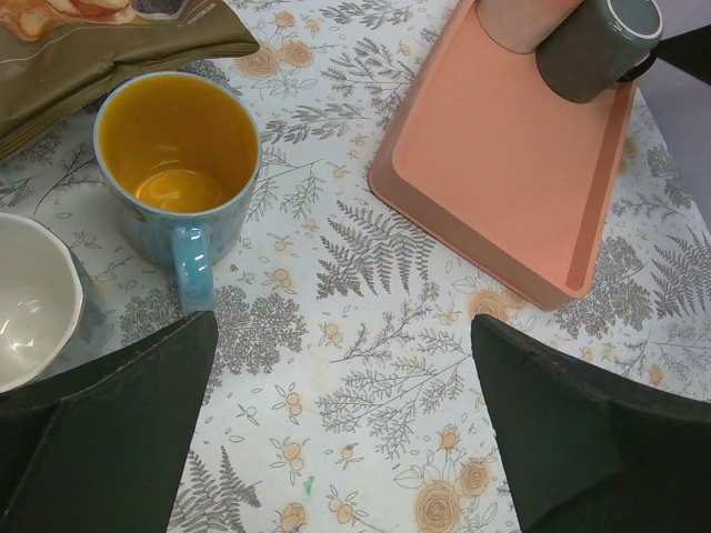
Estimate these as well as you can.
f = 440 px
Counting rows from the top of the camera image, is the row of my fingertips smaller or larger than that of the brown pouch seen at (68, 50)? larger
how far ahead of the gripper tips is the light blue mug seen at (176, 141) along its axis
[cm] 16.7 centimeters
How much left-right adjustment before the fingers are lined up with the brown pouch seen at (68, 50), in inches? 6.4 inches left
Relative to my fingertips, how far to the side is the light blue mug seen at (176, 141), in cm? 11.3 centimeters left
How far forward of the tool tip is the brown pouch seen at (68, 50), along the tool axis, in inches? 7.0 inches
